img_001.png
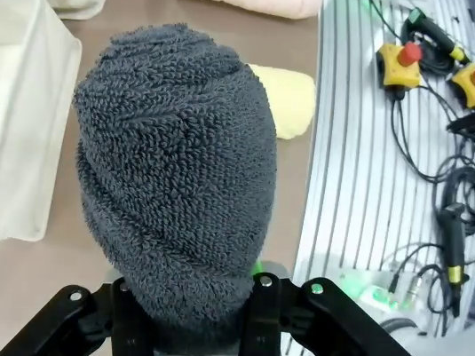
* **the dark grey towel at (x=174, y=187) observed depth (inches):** 3.2
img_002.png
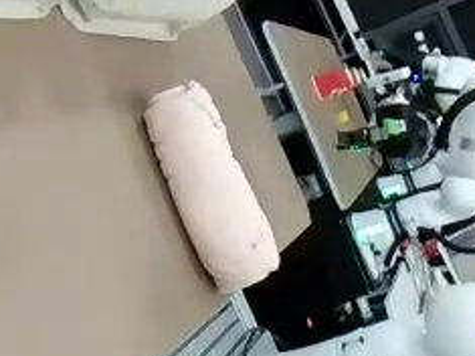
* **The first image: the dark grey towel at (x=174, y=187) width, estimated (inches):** 2.3
